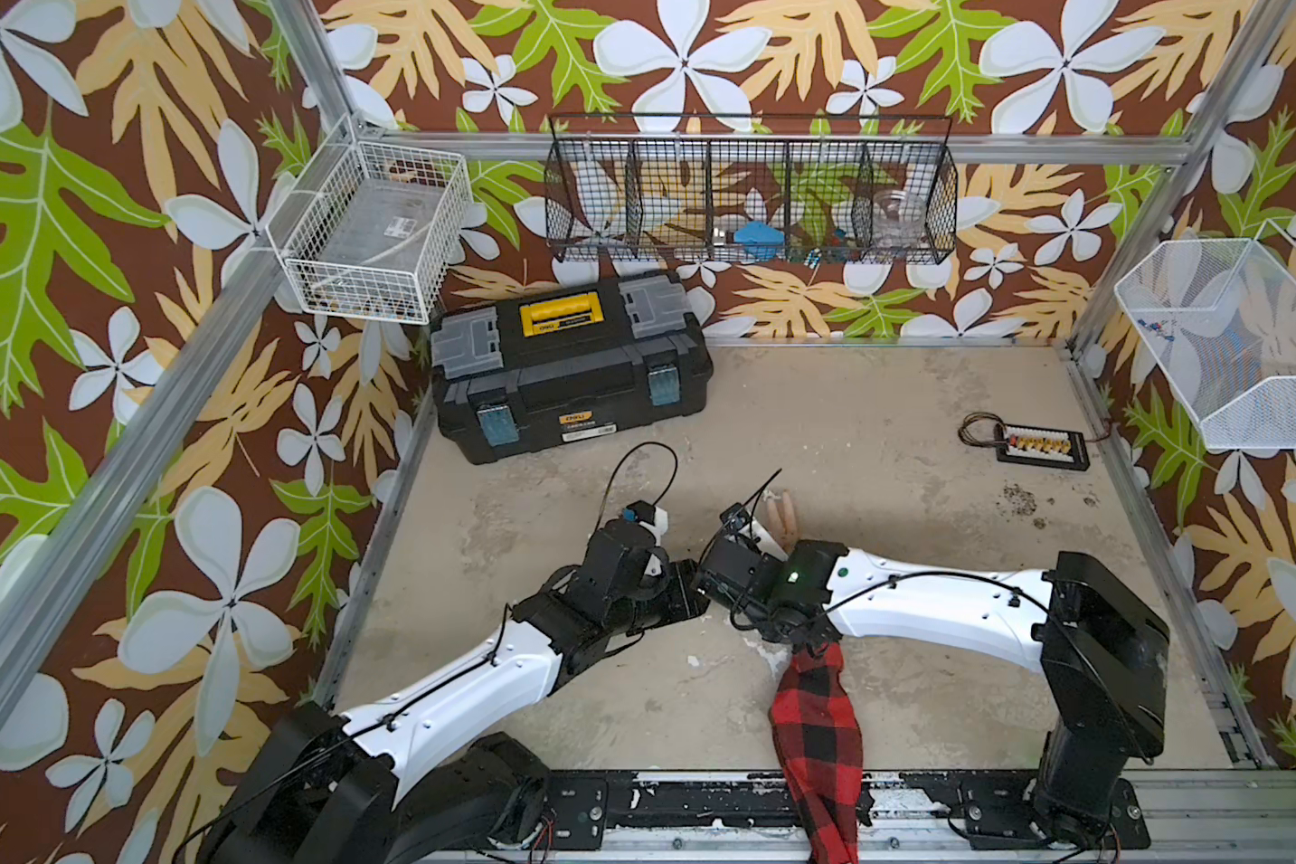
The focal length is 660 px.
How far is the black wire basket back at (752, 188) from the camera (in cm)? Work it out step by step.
Opposite edges: (752, 115), (752, 261)
Real span: about 21.2 cm
Span in the image = 261 - 115 = 146 px
Distance = focal length * real span / span in the image = 660 * 21.2 / 146 = 95.8 cm
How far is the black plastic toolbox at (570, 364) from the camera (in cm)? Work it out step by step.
Opposite edges: (554, 289), (585, 439)
Real span: about 24.1 cm
Span in the image = sqrt((585 - 554)^2 + (439 - 289)^2) = 153 px
Distance = focal length * real span / span in the image = 660 * 24.1 / 153 = 104.0 cm
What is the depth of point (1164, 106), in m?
0.923
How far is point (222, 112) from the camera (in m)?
0.715
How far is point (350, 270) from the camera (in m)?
0.769
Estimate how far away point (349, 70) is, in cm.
88.2
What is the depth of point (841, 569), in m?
0.582
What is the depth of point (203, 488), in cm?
68.2
